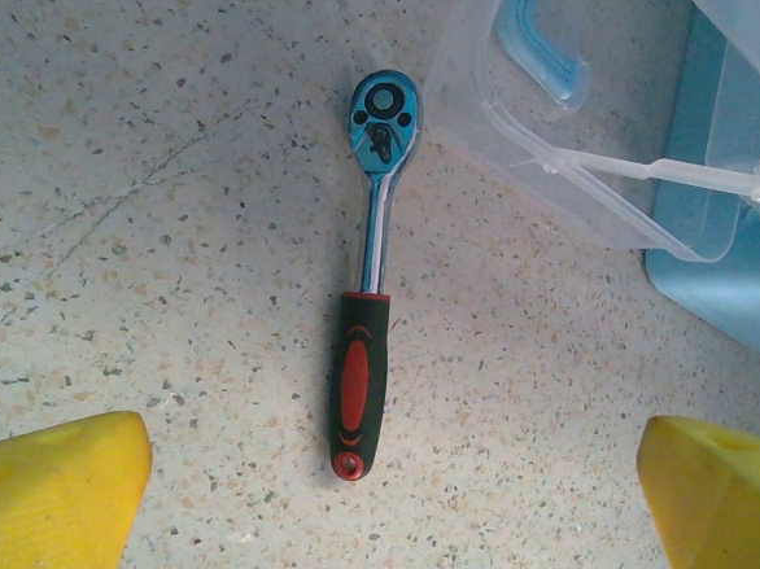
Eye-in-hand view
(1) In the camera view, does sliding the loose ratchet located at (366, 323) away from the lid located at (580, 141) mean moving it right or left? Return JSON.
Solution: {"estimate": "left"}
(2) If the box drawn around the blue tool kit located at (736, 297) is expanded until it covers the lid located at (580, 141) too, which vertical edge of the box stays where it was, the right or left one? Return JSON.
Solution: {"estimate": "right"}
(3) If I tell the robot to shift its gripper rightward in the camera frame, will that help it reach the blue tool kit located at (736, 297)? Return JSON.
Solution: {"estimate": "yes"}
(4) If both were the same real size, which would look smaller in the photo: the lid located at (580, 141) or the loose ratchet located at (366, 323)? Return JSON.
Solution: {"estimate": "the lid"}
